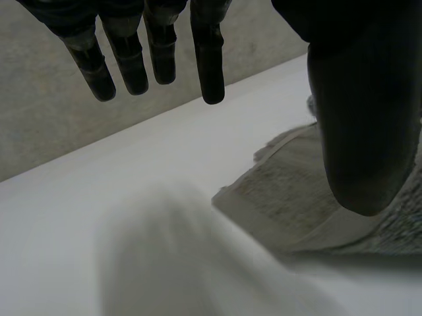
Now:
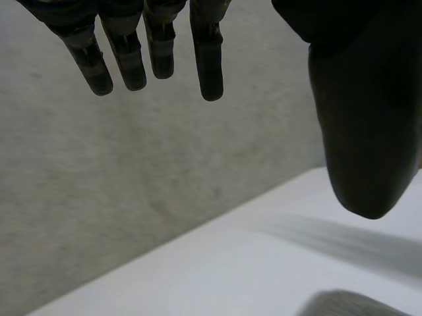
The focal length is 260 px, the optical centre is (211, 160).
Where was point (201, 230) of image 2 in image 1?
[237, 84]
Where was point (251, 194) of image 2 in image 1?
[287, 55]
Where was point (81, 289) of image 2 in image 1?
[124, 130]
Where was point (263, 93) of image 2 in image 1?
out of view
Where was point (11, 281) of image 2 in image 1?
[58, 116]
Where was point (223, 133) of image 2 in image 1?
out of view
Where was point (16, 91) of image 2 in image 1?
out of view
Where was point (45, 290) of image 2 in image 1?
[90, 129]
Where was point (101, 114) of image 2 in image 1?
out of view
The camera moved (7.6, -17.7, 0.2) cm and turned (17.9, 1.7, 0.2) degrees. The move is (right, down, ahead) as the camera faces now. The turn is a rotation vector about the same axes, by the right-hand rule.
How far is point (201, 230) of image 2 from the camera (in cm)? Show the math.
In image 1: (237, 84)
Lens distortion: small
Corrected for the turn = (237, 84) rotated by (-17.9, -1.7, -0.2) degrees = (228, 167)
Parallax in y = 167 - 230 = -63 px
Pixels from centre = 167 - 160 = 7 px
Depth = (focal length × move down - pixels from centre × move ahead) / parallax = (260 × (-17.7) - 7 × 0.2) / (-63) = (-4602 - 1.4) / (-63) = -4603.4 / (-63) = 73.1 cm
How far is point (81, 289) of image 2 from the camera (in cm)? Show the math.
In image 1: (124, 130)
Lens distortion: small
Corrected for the turn = (124, 130) rotated by (-17.9, -1.7, -0.2) degrees = (114, 212)
Parallax in y = 212 - 289 = -77 px
Pixels from centre = 212 - 160 = 52 px
Depth = (focal length × move down - pixels from centre × move ahead) / parallax = (260 × (-17.7) - 52 × 0.2) / (-77) = (-4602 - 10.4) / (-77) = -4612.4 / (-77) = 59.9 cm
